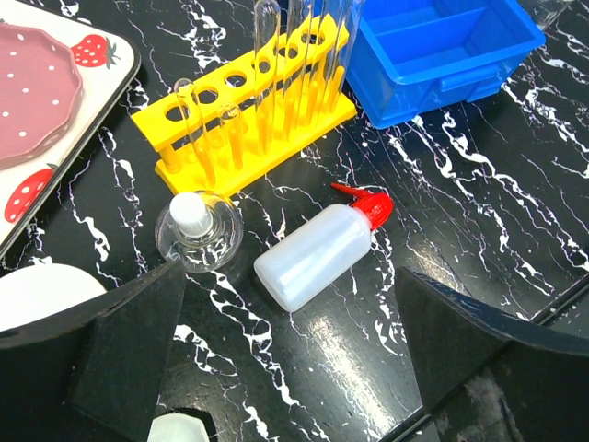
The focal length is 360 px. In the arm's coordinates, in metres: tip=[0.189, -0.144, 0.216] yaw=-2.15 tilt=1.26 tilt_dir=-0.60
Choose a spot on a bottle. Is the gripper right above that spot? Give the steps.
Bottle: pixel (328, 244)
Going straight down, the gripper lands at: (276, 327)
Offset right in the picture: about 0.043 m
Offset up in the picture: about 0.068 m
Picture right, in the arm's axes = (cos(yaw), sin(yaw)) = (cos(-2.15), sin(-2.15)) = (-0.547, -0.837)
Picture up, in the arm's axes = (-sin(yaw), cos(yaw)) = (0.837, -0.547)
Move = offset right * picture right + offset up * picture up = 0.043 * (-0.547, -0.837) + 0.068 * (0.837, -0.547) = (0.033, -0.073) m
Target = tip + move = (0.189, -0.144) + (0.033, -0.073) = (0.222, -0.217) m
Distance to move = sqrt(0.033^2 + (-0.073)^2) = 0.080 m
Lined up (within 0.02 m)? 0.080 >= 0.02, so no
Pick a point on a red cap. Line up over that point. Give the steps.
Red cap: pixel (377, 206)
Going straight down, the gripper lands at: (276, 327)
Offset right in the picture: about 0.093 m
Offset up in the picture: about 0.111 m
Picture right, in the arm's axes = (cos(yaw), sin(yaw)) = (cos(-2.15), sin(-2.15)) = (-0.547, -0.837)
Picture up, in the arm's axes = (-sin(yaw), cos(yaw)) = (0.837, -0.547)
Move = offset right * picture right + offset up * picture up = 0.093 * (-0.547, -0.837) + 0.111 * (0.837, -0.547) = (0.042, -0.139) m
Target = tip + move = (0.189, -0.144) + (0.042, -0.139) = (0.231, -0.283) m
Distance to move = sqrt(0.042^2 + (-0.139)^2) = 0.145 m
Lined up to begin with (within 0.02 m)? 0.145 >= 0.02, so no
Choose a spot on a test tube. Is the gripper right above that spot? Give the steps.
Test tube: pixel (264, 28)
Going straight down, the gripper lands at: (276, 327)
Offset right in the picture: about -0.019 m
Offset up in the picture: about 0.180 m
Picture right, in the arm's axes = (cos(yaw), sin(yaw)) = (cos(-2.15), sin(-2.15)) = (-0.547, -0.837)
Picture up, in the arm's axes = (-sin(yaw), cos(yaw)) = (0.837, -0.547)
Move = offset right * picture right + offset up * picture up = -0.019 * (-0.547, -0.837) + 0.180 * (0.837, -0.547) = (0.161, -0.083) m
Target = tip + move = (0.189, -0.144) + (0.161, -0.083) = (0.350, -0.227) m
Distance to move = sqrt(0.161^2 + (-0.083)^2) = 0.181 m
Lined up (within 0.02 m)? 0.181 >= 0.02, so no
